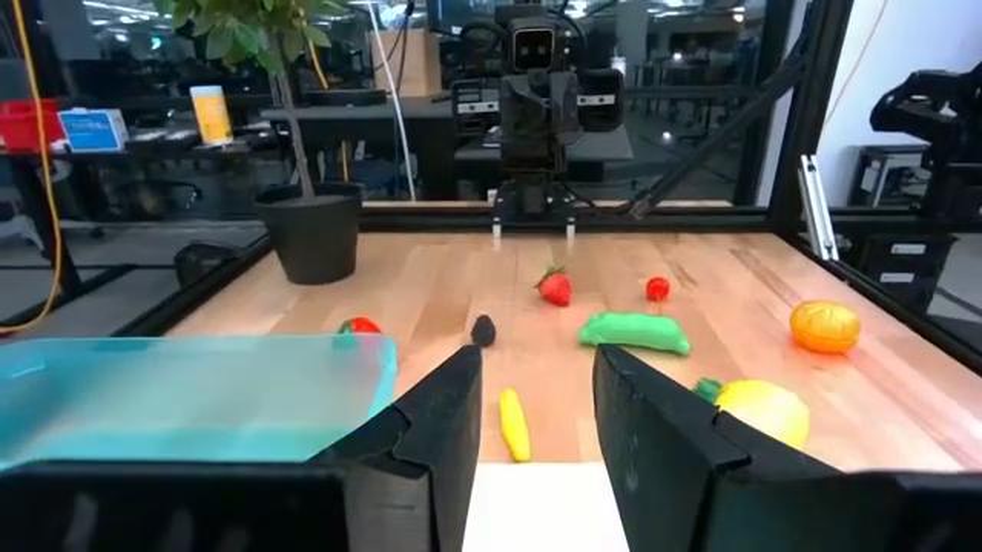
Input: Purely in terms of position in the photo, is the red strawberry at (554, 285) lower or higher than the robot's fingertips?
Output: Higher
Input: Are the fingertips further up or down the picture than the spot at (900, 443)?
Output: Up
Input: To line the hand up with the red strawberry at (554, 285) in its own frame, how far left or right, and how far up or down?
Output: 5.0 cm right, 12.7 cm down
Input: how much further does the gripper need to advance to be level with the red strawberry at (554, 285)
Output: About 39.2 cm
